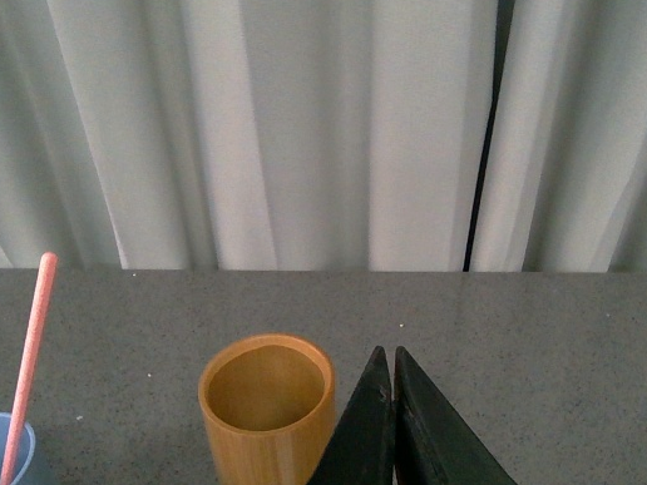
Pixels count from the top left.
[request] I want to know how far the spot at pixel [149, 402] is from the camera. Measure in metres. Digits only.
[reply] 0.445
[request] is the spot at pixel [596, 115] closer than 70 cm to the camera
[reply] Yes
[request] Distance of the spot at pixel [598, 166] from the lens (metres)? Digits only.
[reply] 0.542
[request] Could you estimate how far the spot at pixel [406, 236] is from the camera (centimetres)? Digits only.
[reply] 59.2
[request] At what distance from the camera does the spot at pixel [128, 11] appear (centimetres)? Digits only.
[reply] 48.3
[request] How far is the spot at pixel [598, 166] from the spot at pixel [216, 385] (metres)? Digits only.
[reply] 0.472
